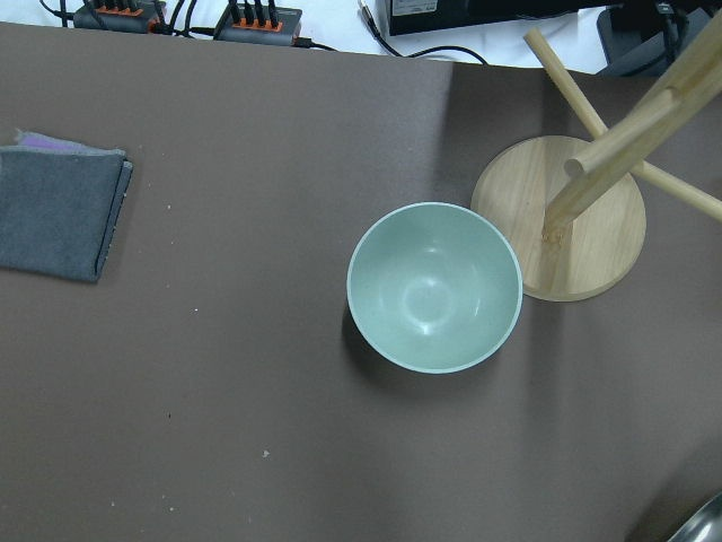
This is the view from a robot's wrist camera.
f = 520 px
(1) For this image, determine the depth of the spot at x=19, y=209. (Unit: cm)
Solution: approx. 48.3 cm
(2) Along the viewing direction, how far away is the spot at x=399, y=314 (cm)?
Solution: approx. 44.0 cm
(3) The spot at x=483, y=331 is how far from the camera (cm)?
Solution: approx. 41.4 cm
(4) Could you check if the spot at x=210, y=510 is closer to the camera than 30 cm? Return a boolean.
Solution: false
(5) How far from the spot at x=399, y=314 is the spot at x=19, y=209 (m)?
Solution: approx. 0.365 m
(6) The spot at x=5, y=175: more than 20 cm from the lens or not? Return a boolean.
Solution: true
